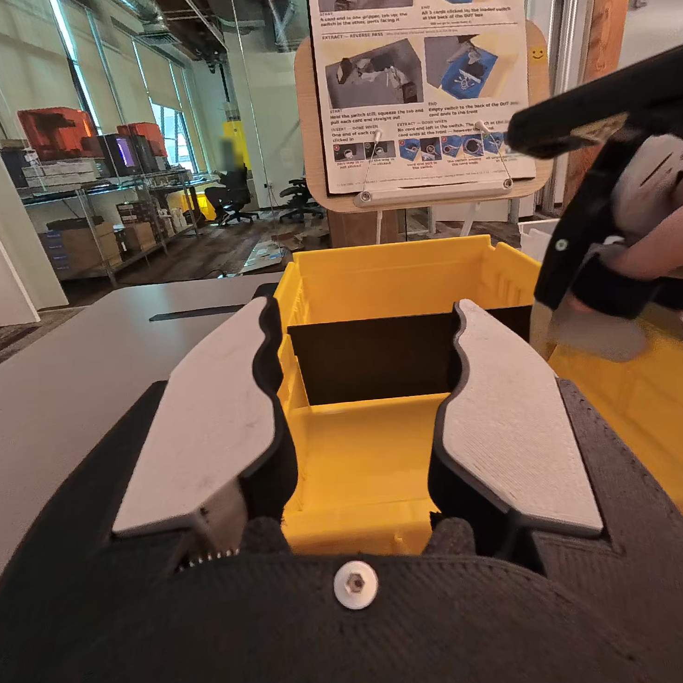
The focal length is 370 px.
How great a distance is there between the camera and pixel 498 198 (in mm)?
493

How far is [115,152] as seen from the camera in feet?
12.533

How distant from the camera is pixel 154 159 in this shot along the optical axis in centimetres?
453.7

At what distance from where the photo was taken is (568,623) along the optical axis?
4.6 centimetres

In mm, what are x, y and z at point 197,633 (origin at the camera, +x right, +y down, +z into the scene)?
(-17, 35, 49)

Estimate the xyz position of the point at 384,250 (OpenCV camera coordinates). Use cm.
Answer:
(4.9, -9.9, 39.0)

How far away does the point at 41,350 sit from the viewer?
19.63 inches

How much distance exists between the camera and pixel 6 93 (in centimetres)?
341.1

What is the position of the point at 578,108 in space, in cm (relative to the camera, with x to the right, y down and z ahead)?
(13.5, -13.3, 19.5)

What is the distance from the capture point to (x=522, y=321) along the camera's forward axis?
27.5 centimetres

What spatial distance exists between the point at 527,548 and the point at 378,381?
0.249 m

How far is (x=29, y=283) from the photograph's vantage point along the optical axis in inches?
119.20

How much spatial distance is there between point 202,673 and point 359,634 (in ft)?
0.060

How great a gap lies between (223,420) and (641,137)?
220mm

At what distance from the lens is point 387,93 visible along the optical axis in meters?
0.474

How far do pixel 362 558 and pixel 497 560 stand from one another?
1.9 centimetres

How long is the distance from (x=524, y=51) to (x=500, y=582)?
63.1 cm

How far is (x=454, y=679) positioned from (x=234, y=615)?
27mm
